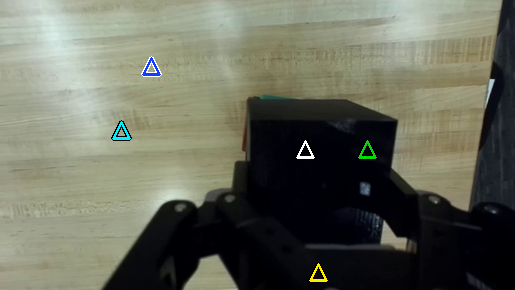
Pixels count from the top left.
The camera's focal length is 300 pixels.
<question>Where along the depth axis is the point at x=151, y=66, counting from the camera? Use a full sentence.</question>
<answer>From the lens, the point at x=151, y=66 is about 0.327 metres away.</answer>
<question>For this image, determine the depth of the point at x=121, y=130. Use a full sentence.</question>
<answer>The distance between the lens and the point at x=121, y=130 is 0.348 metres.</answer>
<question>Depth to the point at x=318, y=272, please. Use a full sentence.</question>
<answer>In this image, the depth of the point at x=318, y=272 is roughly 0.074 metres.</answer>
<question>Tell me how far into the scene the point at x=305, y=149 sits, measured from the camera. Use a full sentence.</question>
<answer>The depth of the point at x=305, y=149 is 0.135 metres.</answer>
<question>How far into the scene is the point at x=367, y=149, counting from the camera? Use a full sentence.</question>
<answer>From the viewpoint of this photo, the point at x=367, y=149 is 0.135 metres away.</answer>
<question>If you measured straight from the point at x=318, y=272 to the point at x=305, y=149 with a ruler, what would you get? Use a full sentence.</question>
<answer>The point at x=318, y=272 and the point at x=305, y=149 are 0.069 metres apart.</answer>
